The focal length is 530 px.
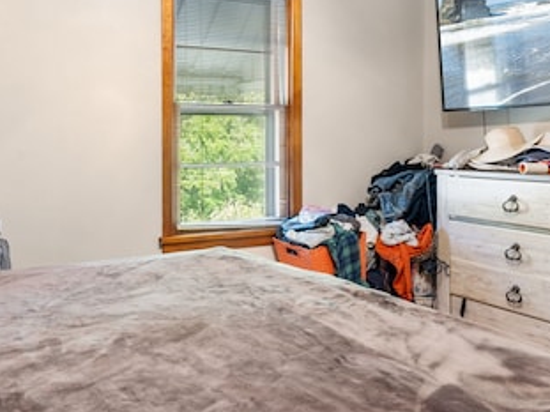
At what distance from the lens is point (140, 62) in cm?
276

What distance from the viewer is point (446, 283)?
331 cm

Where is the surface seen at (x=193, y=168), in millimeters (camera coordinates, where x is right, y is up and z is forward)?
(-496, 225, 3153)

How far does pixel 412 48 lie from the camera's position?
12.8 feet

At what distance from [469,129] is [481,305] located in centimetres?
122

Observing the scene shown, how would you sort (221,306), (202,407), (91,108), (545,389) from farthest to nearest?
(91,108) > (221,306) > (545,389) > (202,407)

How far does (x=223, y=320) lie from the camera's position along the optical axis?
3.87 feet

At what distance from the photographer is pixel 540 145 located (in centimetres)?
319

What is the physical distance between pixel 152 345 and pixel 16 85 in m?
1.94

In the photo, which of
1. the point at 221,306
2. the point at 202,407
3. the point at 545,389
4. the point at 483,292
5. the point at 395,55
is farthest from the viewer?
the point at 395,55

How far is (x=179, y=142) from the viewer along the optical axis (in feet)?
10.1

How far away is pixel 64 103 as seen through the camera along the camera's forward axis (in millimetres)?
2547

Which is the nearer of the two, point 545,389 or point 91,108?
point 545,389

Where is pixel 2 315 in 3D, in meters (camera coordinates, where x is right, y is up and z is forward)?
(-0.61, -0.25, 1.14)

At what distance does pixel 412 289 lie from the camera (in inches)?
132

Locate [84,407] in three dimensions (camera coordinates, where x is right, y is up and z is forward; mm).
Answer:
(-277, -289, 761)

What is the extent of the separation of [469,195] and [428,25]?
4.80 ft

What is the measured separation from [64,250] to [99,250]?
0.19 m

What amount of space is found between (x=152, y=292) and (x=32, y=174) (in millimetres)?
1483

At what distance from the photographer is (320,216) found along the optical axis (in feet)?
10.8

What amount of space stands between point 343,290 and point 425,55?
296cm

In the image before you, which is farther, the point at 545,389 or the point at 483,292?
the point at 483,292

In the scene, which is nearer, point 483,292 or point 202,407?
point 202,407
